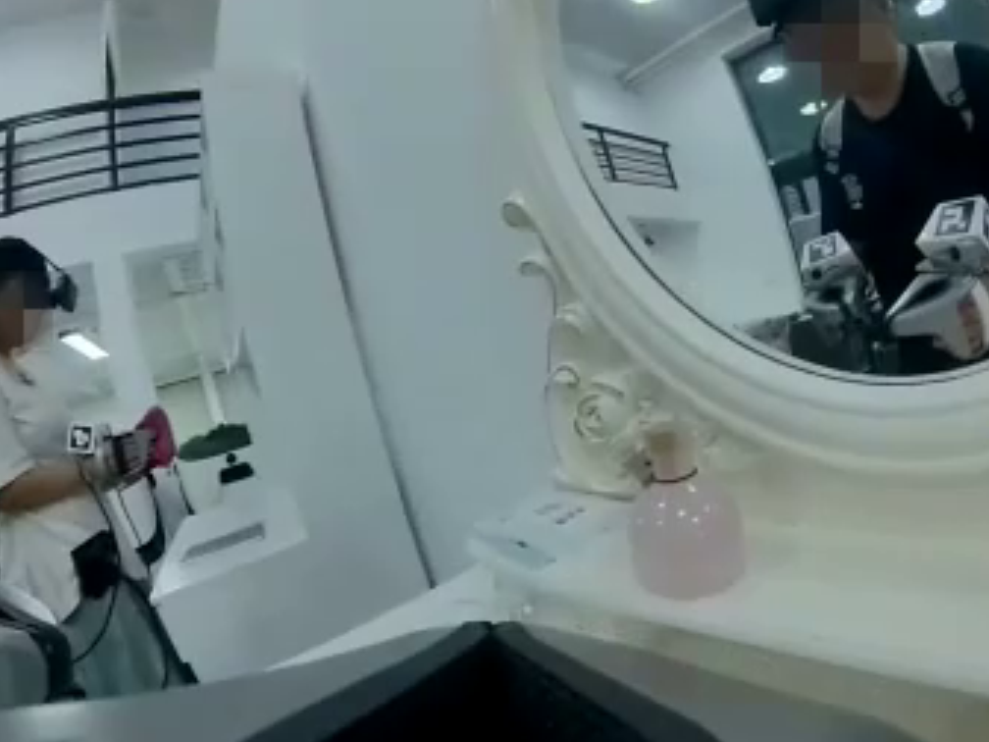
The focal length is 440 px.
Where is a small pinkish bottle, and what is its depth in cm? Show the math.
Position in the image: (681, 528)
Edge pixels: (634, 512), (737, 512)
Span in the image = 737 - 634 = 103 px
Physical span ≈ 6.6 cm
Depth = focal length · physical span / span in the image = 440 · 6.6 / 103 = 28.2 cm
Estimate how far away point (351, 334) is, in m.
1.017
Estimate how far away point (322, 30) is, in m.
0.809
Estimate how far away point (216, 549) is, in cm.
100.5
